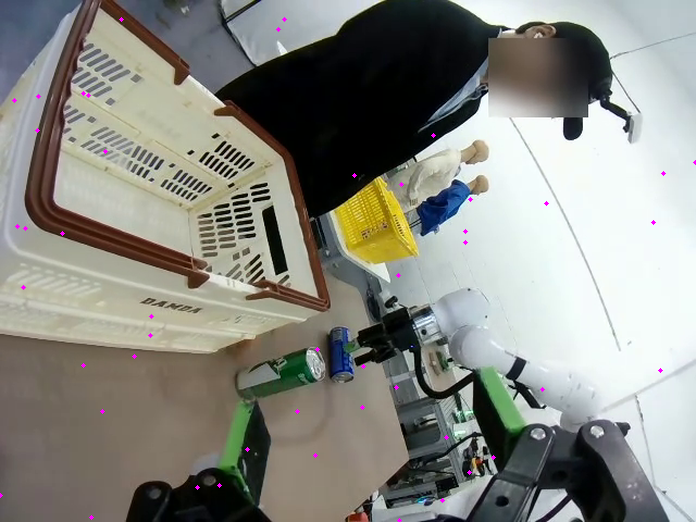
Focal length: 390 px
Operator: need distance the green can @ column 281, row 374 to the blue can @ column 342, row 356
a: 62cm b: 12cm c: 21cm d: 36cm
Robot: d
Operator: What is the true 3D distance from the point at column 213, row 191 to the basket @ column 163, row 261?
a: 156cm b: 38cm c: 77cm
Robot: b
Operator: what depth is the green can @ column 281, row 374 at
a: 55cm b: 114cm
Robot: a
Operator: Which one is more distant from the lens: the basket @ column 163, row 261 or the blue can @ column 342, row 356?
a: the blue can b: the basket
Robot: a
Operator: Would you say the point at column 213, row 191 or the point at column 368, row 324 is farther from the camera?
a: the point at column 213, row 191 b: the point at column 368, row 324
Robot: b
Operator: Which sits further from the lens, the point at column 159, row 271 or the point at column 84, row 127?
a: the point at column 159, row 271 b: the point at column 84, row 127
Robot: b
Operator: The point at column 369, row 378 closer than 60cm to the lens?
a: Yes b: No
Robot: b
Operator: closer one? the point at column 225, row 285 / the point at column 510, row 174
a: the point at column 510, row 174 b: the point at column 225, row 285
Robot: b
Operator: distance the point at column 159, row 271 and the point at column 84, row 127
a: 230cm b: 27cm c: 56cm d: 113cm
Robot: b
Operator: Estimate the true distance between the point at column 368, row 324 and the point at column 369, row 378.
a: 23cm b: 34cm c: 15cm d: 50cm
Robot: a
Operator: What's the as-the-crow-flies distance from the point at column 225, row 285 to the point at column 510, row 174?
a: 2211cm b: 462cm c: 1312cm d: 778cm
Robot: b
